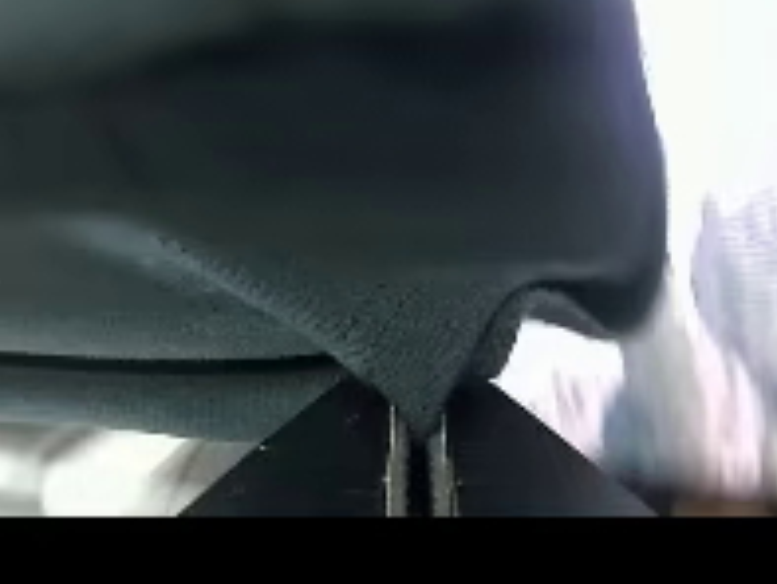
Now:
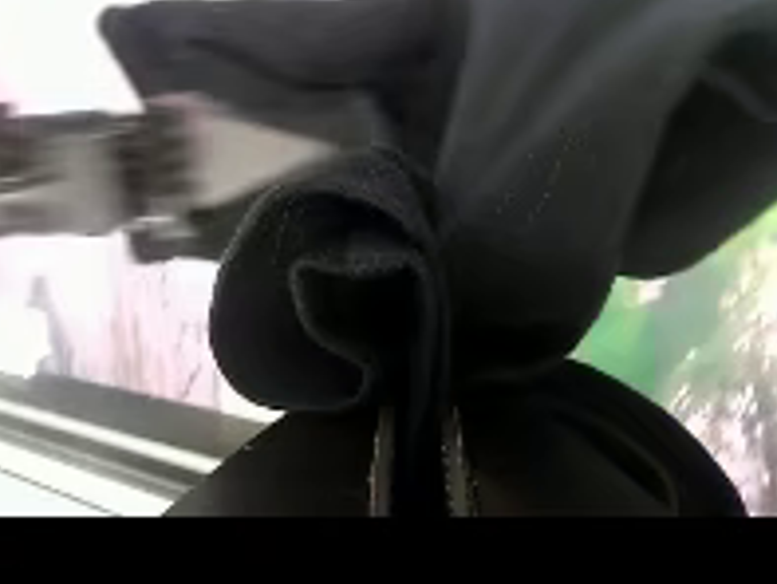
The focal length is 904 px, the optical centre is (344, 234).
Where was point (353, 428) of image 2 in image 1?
on the gripper
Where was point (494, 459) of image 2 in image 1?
on the gripper
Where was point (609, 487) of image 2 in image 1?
on the gripper
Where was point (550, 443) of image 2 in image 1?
on the gripper
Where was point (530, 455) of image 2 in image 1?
on the gripper
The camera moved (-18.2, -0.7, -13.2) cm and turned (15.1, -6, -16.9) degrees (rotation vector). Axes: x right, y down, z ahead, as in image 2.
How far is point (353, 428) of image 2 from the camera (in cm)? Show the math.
Same point in image 1: it moves with the camera, so can't triangulate
Estimated depth ~ 12.3 cm
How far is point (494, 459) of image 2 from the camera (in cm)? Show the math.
Same point in image 1: it moves with the camera, so can't triangulate
Estimated depth ~ 11.5 cm
